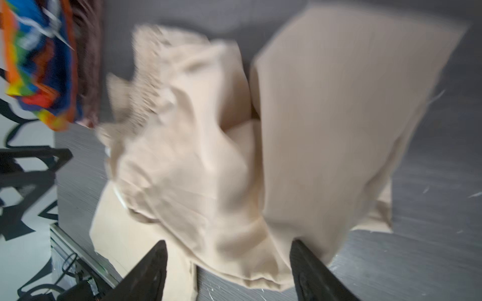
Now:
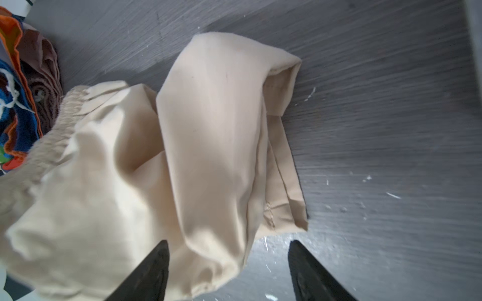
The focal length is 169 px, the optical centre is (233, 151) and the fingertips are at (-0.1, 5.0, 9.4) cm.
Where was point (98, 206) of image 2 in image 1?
[184, 155]
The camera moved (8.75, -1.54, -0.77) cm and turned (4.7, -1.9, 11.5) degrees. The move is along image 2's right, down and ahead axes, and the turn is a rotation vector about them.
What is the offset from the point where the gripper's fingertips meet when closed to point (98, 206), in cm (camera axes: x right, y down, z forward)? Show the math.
Match in image 1: (184, 155)
Lens distortion: small
With the camera's turn undone = (184, 155) rotated by (-4.7, 1.9, -11.5) degrees = (193, 178)
Shift in x = 193 - 98 = 95 px
Pixels from centre = 193 - 233 = -40 px
Depth = (focal length · move right - pixels from centre · move ahead) / shift = (169 · 8.75 - (-40) · (-0.77)) / 95 = (1478.75 - 30.8) / 95 = 1447.95 / 95 = 15.2 cm
Right of the camera ≈ -12.1 cm
Down from the camera ≈ 4.7 cm
From the fingertips = (right, down, depth) - fingertips = (-12.1, 4.7, 15.2) - (-0.1, 5.0, 9.4) = (-12.0, -0.3, 5.8) cm
Between the fingers? no
